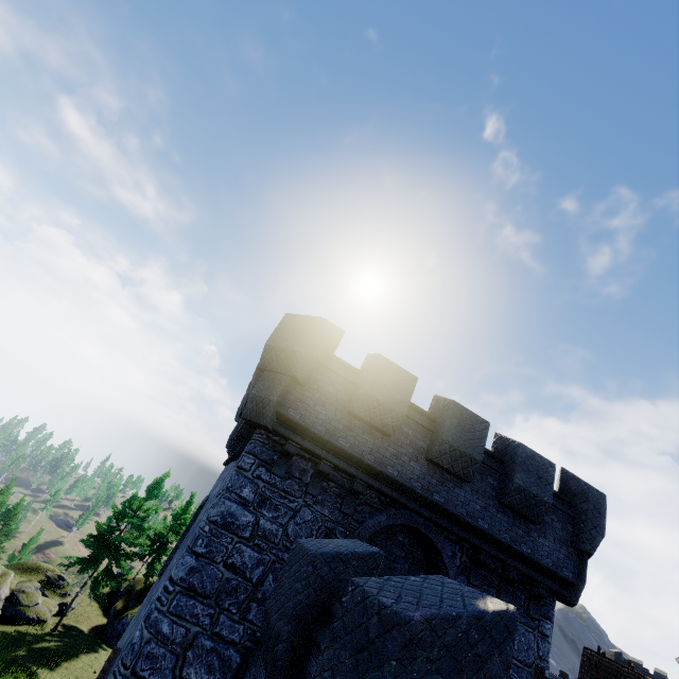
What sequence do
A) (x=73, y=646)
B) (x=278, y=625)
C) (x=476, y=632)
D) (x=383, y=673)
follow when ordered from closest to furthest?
(x=383, y=673), (x=476, y=632), (x=278, y=625), (x=73, y=646)

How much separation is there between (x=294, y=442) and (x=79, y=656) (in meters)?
29.0

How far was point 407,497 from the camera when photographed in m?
8.89

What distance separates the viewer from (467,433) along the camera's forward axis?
31.0ft

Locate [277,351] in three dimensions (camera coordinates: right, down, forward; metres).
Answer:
(-1.65, 0.32, 9.02)

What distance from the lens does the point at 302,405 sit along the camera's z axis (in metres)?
8.69

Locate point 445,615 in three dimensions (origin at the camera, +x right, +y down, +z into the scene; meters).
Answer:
(0.98, 2.58, 3.17)

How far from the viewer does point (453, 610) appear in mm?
3246

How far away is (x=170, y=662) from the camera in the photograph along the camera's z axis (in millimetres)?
6527

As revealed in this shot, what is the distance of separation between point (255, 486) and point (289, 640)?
3.39 m

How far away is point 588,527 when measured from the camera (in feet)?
32.8

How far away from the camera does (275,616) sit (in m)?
5.54

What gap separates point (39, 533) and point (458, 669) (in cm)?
7818

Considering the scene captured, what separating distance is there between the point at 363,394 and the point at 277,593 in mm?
4525

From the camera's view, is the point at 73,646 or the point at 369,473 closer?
the point at 369,473

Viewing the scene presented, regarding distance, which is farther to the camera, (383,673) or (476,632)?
(476,632)

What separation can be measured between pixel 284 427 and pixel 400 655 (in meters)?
5.90

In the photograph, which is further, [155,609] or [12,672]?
[12,672]

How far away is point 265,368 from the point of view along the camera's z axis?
9.04 meters

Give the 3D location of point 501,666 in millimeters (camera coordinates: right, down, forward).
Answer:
(1504, 3043, 3156)

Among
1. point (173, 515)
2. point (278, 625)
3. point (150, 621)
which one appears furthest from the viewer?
point (173, 515)

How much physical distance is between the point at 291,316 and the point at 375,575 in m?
6.38

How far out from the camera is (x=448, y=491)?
9203 mm
